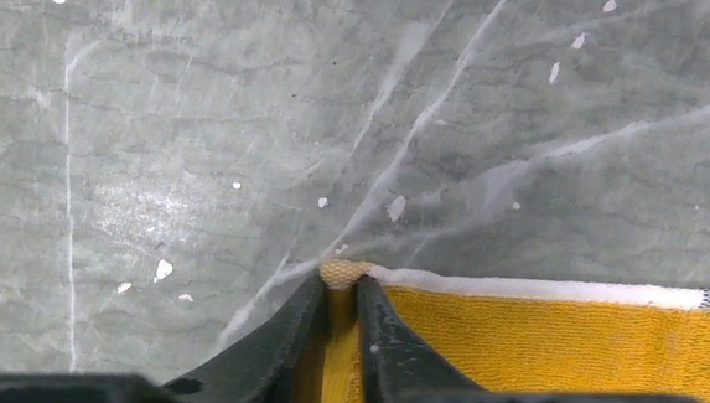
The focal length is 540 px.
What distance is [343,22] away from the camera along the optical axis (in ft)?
0.424

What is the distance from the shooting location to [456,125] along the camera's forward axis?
0.137 meters

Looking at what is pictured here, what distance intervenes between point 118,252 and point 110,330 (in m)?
0.026

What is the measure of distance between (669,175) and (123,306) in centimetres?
15.6

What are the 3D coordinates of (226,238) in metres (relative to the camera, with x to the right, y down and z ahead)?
(-0.035, 0.010, 0.146)

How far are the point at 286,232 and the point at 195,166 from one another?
0.029m

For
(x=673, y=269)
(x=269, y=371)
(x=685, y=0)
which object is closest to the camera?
(x=269, y=371)

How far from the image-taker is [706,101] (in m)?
0.135

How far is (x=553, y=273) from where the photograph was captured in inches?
5.92

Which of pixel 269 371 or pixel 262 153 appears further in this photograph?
pixel 262 153

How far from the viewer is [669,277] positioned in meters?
0.151

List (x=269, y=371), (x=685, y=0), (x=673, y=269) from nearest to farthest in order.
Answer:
(x=269, y=371) → (x=685, y=0) → (x=673, y=269)

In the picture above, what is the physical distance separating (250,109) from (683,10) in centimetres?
10.8

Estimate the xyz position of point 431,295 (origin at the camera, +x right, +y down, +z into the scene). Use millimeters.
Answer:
(22, 27, 151)

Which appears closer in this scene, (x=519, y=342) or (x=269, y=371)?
(x=269, y=371)

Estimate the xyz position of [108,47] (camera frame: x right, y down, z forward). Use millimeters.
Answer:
(-59, -37, 131)

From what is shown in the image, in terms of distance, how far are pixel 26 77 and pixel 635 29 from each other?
0.489ft

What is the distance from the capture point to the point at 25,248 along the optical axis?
14.7 cm

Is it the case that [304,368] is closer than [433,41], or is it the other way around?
[304,368]

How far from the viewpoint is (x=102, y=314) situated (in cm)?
15.3

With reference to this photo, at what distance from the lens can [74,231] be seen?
14.5 centimetres

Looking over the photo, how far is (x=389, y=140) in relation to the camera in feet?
0.453
